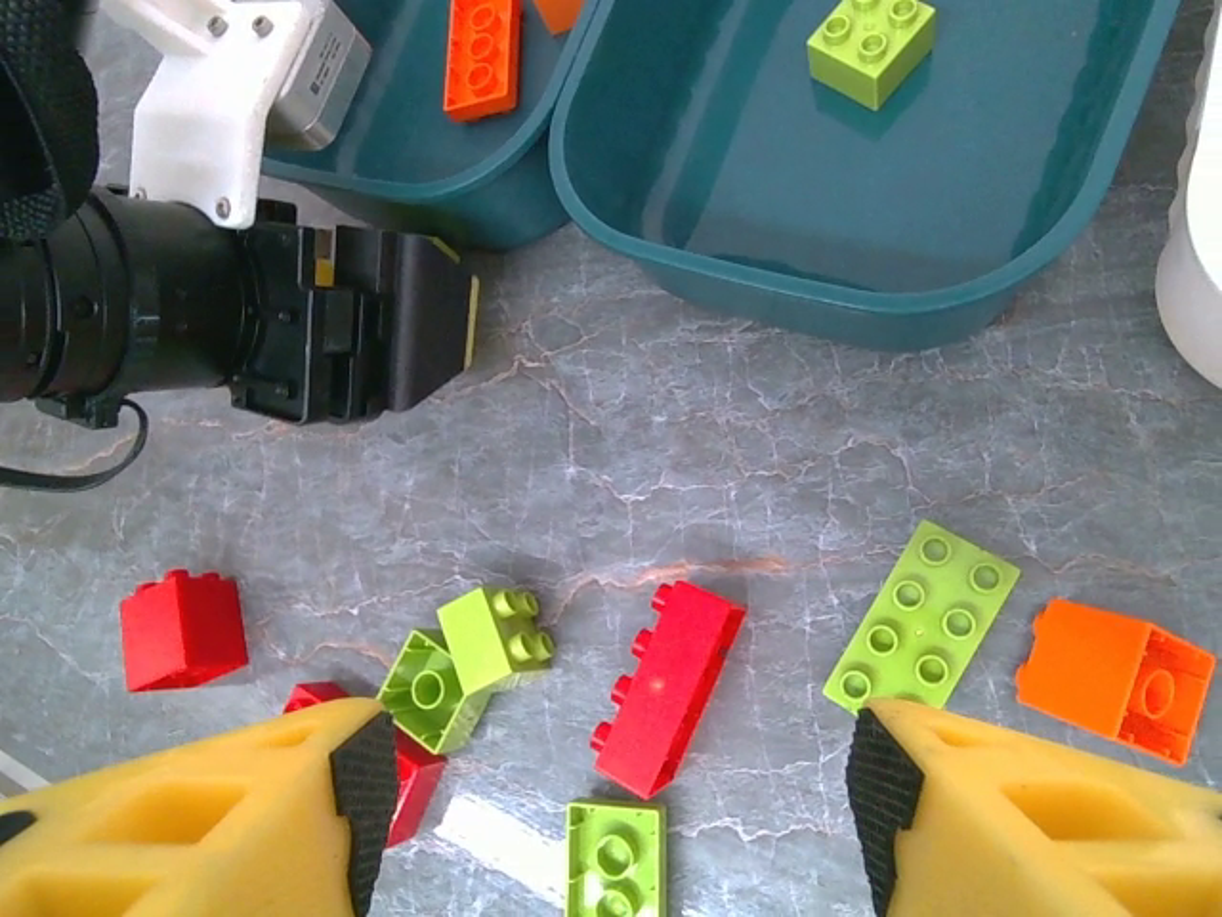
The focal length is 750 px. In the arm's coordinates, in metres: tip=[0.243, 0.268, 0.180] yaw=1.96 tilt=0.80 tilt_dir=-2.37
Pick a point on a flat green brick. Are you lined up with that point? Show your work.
Flat green brick: at (923, 616)
Going straight down, the gripper lands at: (801, 687)
Error right in the image ≈ 0.039 m
Error up in the image ≈ 0.022 m
Image right, in the arm's axes = (cos(yaw), sin(yaw)) = (cos(1.96), sin(1.96)) = (-0.379, 0.925)
Image up, in the arm's axes = (-sin(yaw), cos(yaw)) = (-0.925, -0.379)
Move = error right * image right + error up * image up = 0.039 * (-0.379, 0.925) + 0.022 * (-0.925, -0.379) = (-0.035, 0.028) m
New position = tip + move = (0.243, 0.268) + (-0.035, 0.028) = (0.208, 0.296) m
Length of the move = sqrt((-0.035)^2 + 0.028^2) = 0.045 m
Lined up (within 0.02 m)? 0.045 >= 0.02, so no
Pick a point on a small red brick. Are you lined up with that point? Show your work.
Small red brick: at (182, 631)
Going straight down, the gripper lands at: (801, 687)
Error right in the image ≈ -0.234 m
Error up in the image ≈ 0.019 m
Image right, in the arm's axes = (cos(yaw), sin(yaw)) = (cos(1.96), sin(1.96)) = (-0.379, 0.925)
Image up, in the arm's axes = (-sin(yaw), cos(yaw)) = (-0.925, -0.379)
Move = error right * image right + error up * image up = -0.234 * (-0.379, 0.925) + 0.019 * (-0.925, -0.379) = (0.071, -0.224) m
New position = tip + move = (0.243, 0.268) + (0.071, -0.224) = (0.314, 0.044) m
Length of the move = sqrt(0.071^2 + (-0.224)^2) = 0.235 m
Lined up (within 0.02 m)? 0.235 >= 0.02, so no
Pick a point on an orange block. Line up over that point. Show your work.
Orange block: at (1114, 679)
Going straight down, the gripper lands at: (801, 687)
Error right in the image ≈ 0.084 m
Error up in the image ≈ 0.004 m
Image right, in the arm's axes = (cos(yaw), sin(yaw)) = (cos(1.96), sin(1.96)) = (-0.379, 0.925)
Image up, in the arm's axes = (-sin(yaw), cos(yaw)) = (-0.925, -0.379)
Move = error right * image right + error up * image up = 0.084 * (-0.379, 0.925) + 0.004 * (-0.925, -0.379) = (-0.036, 0.076) m
New position = tip + move = (0.243, 0.268) + (-0.036, 0.076) = (0.207, 0.344) m
Length of the move = sqrt((-0.036)^2 + 0.076^2) = 0.084 m
Lined up before moving (within 0.02 m)? 0.084 >= 0.02, so no
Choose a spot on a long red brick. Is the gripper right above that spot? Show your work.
Long red brick: at (669, 684)
Going straight down, the gripper lands at: (801, 687)
Error right in the image ≈ -0.035 m
Error up in the image ≈ 0.001 m
Image right, in the arm's axes = (cos(yaw), sin(yaw)) = (cos(1.96), sin(1.96)) = (-0.379, 0.925)
Image up, in the arm's axes = (-sin(yaw), cos(yaw)) = (-0.925, -0.379)
Move = error right * image right + error up * image up = -0.035 * (-0.379, 0.925) + 0.001 * (-0.925, -0.379) = (0.012, -0.033) m
New position = tip + move = (0.243, 0.268) + (0.012, -0.033) = (0.255, 0.235) m
Length of the move = sqrt(0.012^2 + (-0.033)^2) = 0.035 m
Lined up (within 0.02 m)? 0.035 >= 0.02, so no
